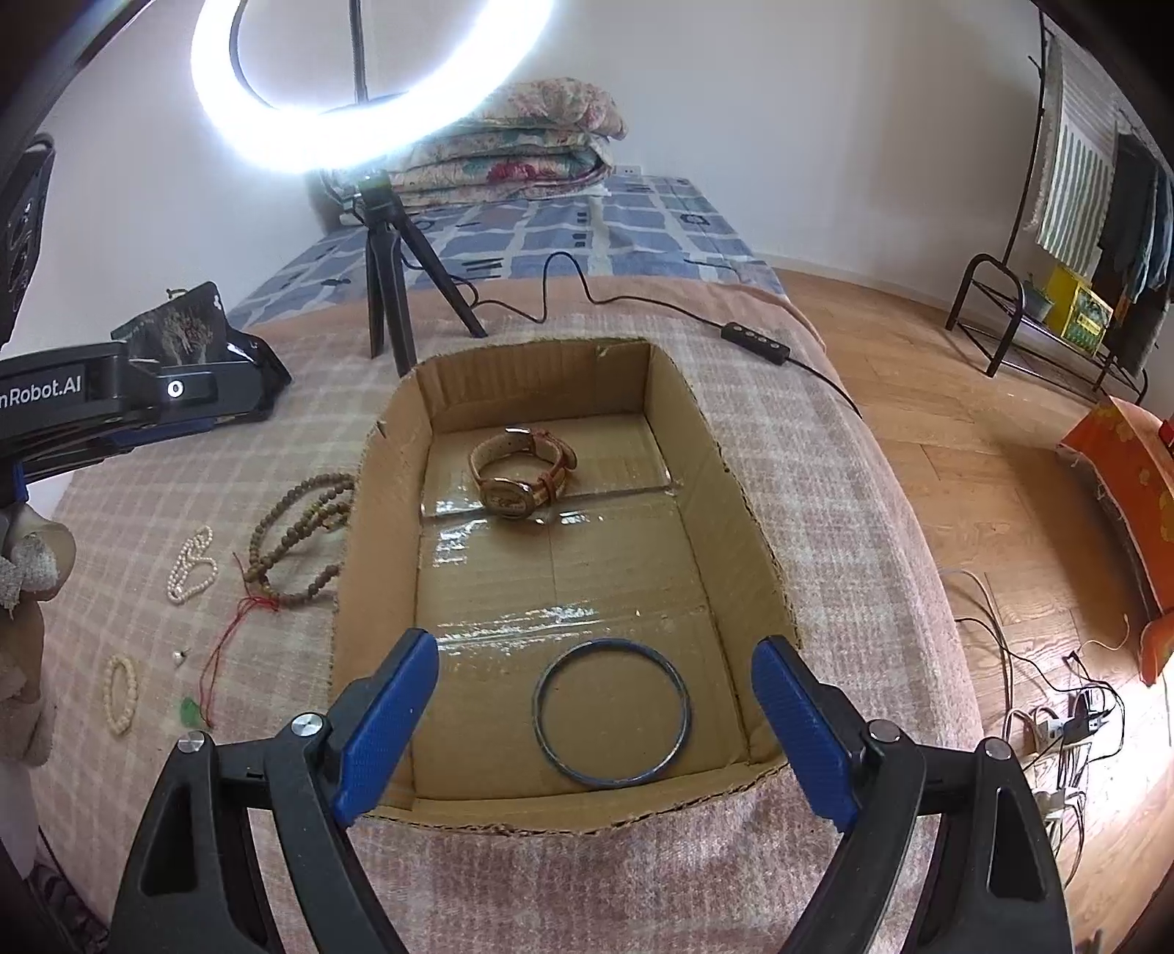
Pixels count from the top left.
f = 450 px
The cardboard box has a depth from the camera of 9.8 inches.
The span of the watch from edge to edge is 2.3 inches.
